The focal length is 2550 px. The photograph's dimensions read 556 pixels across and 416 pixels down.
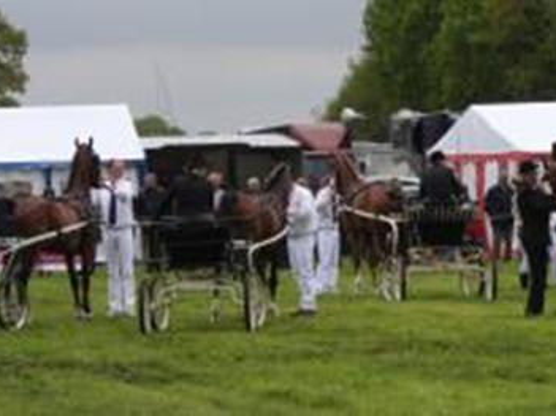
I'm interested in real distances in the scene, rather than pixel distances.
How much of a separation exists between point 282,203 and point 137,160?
17.9 meters

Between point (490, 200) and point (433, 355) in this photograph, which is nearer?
point (433, 355)

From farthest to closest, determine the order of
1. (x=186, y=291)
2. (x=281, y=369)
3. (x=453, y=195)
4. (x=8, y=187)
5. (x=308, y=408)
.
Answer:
(x=8, y=187) → (x=453, y=195) → (x=186, y=291) → (x=281, y=369) → (x=308, y=408)

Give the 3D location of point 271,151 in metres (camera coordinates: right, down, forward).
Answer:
(-0.13, -1.22, 54.86)

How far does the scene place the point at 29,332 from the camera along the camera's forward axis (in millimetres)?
24454

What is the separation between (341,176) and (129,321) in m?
7.01

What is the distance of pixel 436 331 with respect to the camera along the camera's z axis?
2294 cm

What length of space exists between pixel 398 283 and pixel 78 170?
5075 millimetres

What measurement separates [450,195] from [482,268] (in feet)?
6.83

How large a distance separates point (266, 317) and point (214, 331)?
6.45 ft

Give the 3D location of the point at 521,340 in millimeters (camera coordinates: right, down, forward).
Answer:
(2025, 1108, 21173)

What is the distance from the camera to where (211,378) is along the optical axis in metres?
18.4

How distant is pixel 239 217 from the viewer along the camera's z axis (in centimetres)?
2549

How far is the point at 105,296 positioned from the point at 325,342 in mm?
10324

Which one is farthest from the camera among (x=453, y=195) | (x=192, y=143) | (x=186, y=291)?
(x=192, y=143)

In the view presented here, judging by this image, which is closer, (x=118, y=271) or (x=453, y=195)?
(x=118, y=271)

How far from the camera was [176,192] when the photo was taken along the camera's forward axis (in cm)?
2443

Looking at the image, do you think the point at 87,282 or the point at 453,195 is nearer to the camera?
the point at 87,282

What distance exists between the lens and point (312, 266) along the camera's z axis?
87.6ft

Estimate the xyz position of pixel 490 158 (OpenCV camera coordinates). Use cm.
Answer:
(359, -83, 4320)

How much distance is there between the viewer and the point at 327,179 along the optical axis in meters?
33.6

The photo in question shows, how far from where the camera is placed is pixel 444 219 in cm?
2933

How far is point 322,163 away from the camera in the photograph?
5521 centimetres
